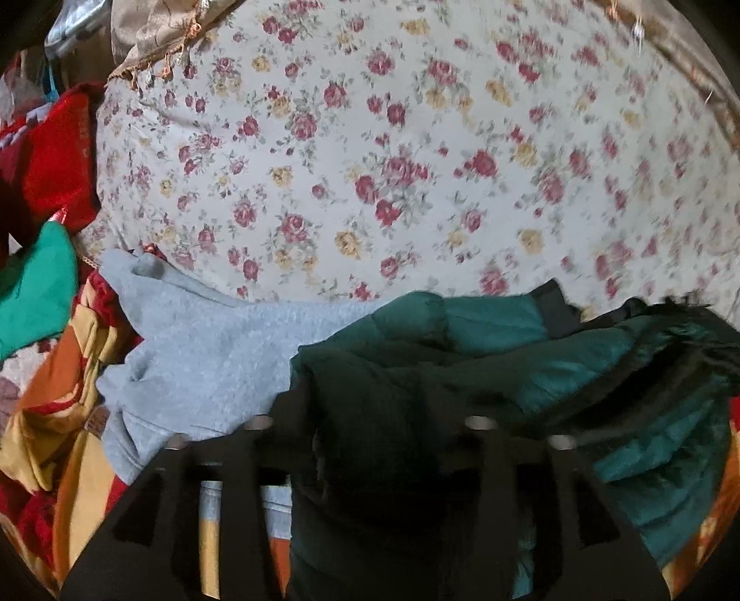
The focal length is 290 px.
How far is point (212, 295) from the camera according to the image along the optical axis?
0.905 feet

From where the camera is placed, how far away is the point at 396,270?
25.8 centimetres

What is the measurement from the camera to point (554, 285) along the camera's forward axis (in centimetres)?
20.4

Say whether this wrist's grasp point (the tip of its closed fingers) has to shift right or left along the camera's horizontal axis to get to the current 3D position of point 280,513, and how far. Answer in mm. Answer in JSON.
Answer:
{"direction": "left", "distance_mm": 63}

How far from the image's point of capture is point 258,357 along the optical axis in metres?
0.227

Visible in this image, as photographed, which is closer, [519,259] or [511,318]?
[511,318]

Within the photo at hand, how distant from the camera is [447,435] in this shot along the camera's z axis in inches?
3.01

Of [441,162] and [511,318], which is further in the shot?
[441,162]

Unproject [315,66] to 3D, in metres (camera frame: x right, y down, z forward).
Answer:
(-0.053, -0.248, 0.220)

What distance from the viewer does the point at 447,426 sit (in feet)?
0.264

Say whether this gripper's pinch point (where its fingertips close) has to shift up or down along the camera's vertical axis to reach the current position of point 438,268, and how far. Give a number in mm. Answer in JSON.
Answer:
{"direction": "up", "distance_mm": 66}

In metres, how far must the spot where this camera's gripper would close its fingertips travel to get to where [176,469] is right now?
0.092

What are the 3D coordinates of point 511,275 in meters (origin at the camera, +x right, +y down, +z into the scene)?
(0.137, -0.026, 0.245)

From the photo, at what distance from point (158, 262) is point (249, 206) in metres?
0.134

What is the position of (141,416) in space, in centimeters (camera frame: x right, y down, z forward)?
(-21.6, 10.9, 19.5)

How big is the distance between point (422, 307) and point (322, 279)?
110 millimetres

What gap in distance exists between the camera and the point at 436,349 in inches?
7.43

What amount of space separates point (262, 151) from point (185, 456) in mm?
304

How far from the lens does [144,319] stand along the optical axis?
0.241 metres

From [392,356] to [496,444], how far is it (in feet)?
0.386

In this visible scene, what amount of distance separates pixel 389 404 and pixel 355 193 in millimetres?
199

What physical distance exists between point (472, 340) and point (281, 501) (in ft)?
0.614

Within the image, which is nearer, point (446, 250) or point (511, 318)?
point (511, 318)

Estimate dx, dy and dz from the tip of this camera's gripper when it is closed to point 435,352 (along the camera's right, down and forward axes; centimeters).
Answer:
(4.6, -0.2, 5.4)

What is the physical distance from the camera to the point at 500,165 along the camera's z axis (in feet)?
0.730
